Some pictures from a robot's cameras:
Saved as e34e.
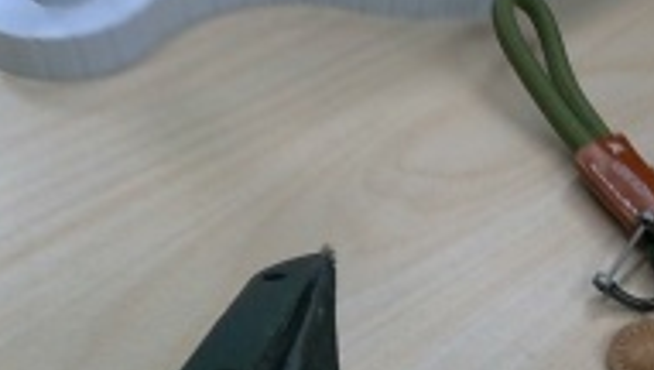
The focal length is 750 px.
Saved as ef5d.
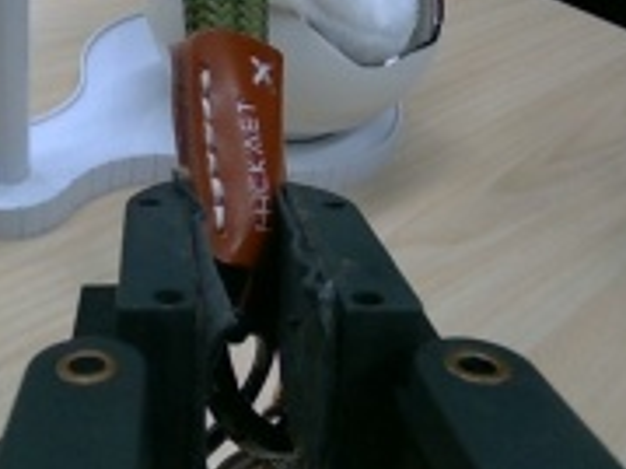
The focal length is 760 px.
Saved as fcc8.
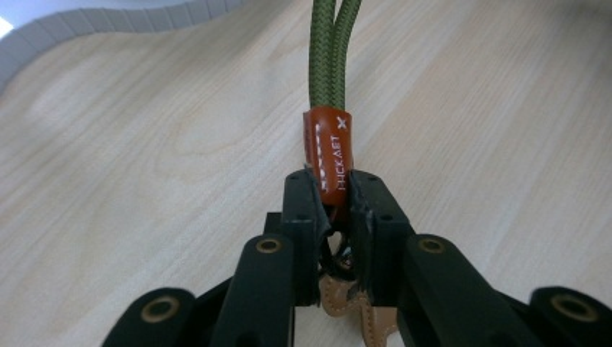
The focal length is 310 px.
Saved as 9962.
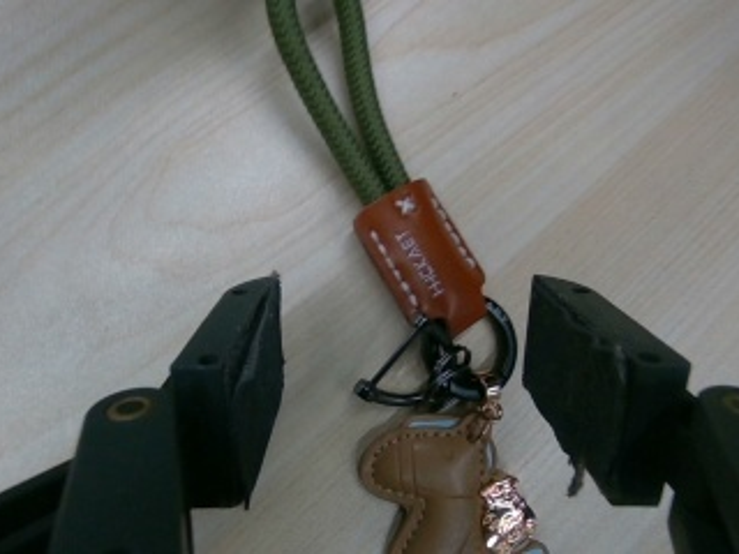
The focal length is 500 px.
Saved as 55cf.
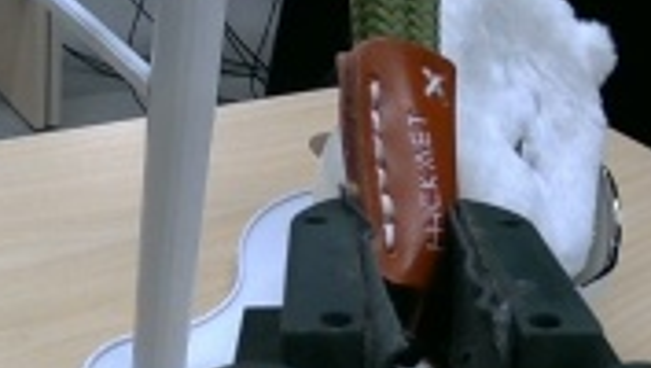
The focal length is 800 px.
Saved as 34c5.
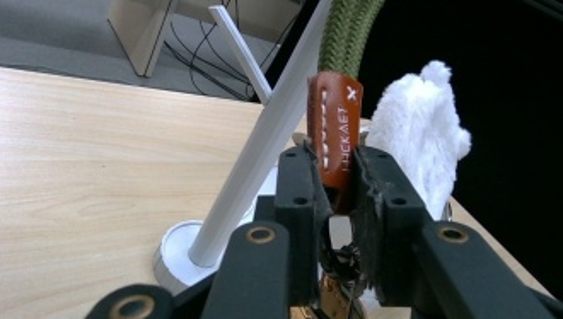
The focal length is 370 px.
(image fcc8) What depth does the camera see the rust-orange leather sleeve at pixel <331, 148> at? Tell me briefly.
I'd say 9.9 centimetres.
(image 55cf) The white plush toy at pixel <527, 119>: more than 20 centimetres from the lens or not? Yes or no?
Yes
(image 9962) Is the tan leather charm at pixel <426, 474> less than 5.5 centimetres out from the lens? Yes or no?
No
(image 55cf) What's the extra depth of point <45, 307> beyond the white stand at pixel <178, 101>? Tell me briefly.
Point <45, 307> sits 10.5 centimetres further back.
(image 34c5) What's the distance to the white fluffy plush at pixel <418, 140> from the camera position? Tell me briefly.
Approximately 22.6 centimetres.
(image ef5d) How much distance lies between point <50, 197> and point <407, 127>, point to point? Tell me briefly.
Roughly 20.3 centimetres.
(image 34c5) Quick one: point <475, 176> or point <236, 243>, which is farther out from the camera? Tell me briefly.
That would be point <475, 176>.
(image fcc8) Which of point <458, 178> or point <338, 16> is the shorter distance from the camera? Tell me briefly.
Point <338, 16> sits closer.
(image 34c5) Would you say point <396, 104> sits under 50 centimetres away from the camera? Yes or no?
Yes
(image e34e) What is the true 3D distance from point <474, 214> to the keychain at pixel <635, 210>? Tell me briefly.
About 4.5 centimetres.
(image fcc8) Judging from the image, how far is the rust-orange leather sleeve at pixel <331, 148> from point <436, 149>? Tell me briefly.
Best guess: 8.5 centimetres.
